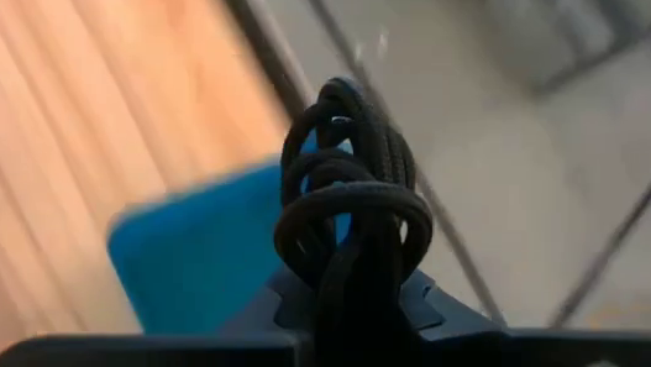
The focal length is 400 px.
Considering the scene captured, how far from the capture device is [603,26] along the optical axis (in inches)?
99.57

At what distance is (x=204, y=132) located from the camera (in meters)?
0.33

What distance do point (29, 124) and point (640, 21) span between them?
337.7 centimetres

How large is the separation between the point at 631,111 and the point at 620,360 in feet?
11.58

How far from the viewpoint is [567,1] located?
250.0 cm

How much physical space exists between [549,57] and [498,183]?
3.656 feet

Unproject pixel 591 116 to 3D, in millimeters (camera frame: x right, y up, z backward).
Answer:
(1639, 413, -2556)

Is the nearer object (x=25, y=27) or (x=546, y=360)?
(x=546, y=360)

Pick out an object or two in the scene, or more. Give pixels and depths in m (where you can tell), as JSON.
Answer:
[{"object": "black coiled USB-C cable", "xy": [348, 190]}, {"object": "tray", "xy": [199, 258], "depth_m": 0.295}]

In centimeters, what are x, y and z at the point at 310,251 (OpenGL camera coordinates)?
(-0.3, -1.4, -8.2)

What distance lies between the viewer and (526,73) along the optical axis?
2.33 metres

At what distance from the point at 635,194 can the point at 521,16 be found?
128.3 cm

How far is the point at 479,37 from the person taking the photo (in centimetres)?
222.0

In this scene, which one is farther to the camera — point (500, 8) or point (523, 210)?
point (500, 8)

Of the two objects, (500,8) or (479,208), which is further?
(500,8)

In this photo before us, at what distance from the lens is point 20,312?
0.23 metres

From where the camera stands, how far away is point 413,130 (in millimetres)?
1747

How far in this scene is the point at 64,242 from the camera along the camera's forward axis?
0.828ft
